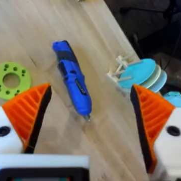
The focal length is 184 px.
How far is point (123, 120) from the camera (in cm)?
57.2
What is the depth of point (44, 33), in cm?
50.3
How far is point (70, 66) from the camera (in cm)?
47.6
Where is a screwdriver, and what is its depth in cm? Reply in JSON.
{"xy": [72, 82], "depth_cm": 47.0}
